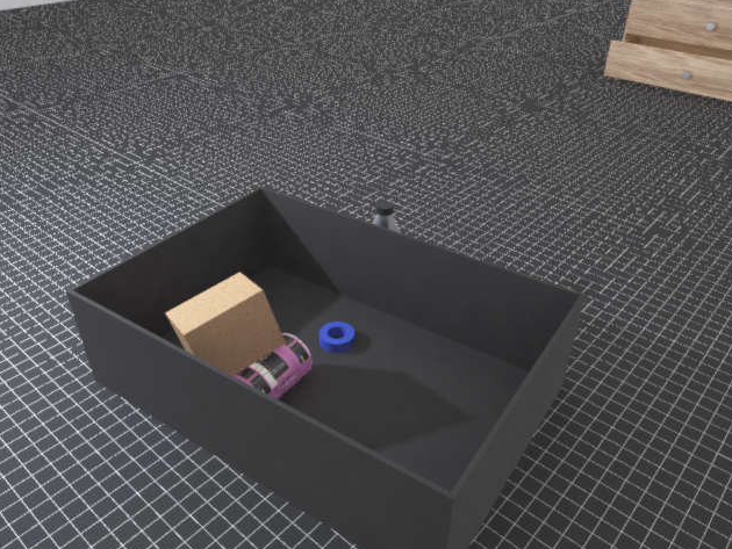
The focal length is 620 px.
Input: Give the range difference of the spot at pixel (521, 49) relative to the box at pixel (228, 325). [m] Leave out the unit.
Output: 1.804
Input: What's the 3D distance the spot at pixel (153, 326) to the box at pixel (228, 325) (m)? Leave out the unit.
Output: 0.243
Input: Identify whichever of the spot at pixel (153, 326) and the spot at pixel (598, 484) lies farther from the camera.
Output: spot at pixel (153, 326)
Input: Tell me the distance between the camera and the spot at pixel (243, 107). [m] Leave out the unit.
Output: 2.000
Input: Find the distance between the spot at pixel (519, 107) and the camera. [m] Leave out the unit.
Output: 2.017
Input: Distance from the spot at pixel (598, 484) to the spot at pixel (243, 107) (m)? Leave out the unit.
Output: 1.608
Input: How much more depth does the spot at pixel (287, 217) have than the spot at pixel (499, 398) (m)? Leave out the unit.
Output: 0.201
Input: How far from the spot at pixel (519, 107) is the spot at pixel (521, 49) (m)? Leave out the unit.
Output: 0.762
